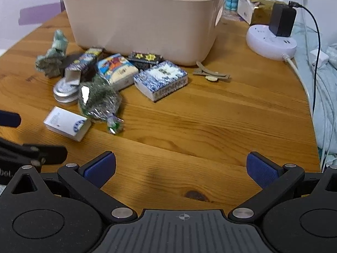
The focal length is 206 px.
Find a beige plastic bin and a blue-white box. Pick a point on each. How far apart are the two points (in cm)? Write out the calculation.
Beige plastic bin: pixel (145, 22), depth: about 28.1 cm
Blue-white box: pixel (161, 80), depth: about 27.3 cm
Offset across the image: about 9.3 cm
Depth offset = 28.1 - 27.3 = 0.8 cm
Total distance = sqrt(offset across the image^2 + depth offset^2) = sqrt(9.3^2 + 0.8^2) = 9.3 cm
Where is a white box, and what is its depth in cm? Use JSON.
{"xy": [66, 122], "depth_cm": 22.3}
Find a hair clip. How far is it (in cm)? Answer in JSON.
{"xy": [211, 75], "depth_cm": 31.3}
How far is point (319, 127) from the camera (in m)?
0.400
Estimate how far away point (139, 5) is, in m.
0.260
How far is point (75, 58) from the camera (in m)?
0.296
